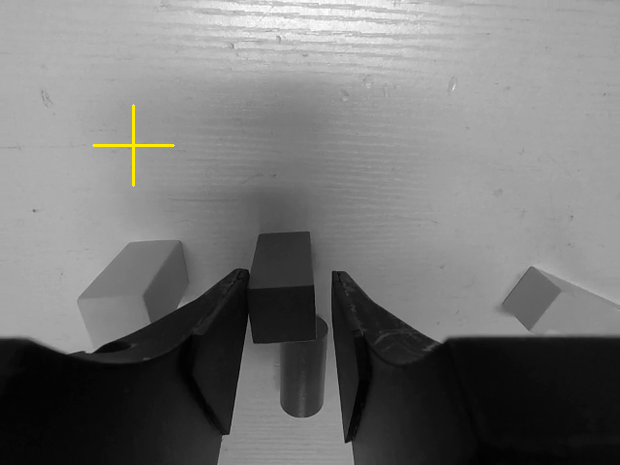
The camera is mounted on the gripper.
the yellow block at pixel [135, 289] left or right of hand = left
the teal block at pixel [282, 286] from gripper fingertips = 1.2 centimetres
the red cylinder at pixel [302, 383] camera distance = 19.1 centimetres
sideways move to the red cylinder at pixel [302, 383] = 0.6 centimetres right
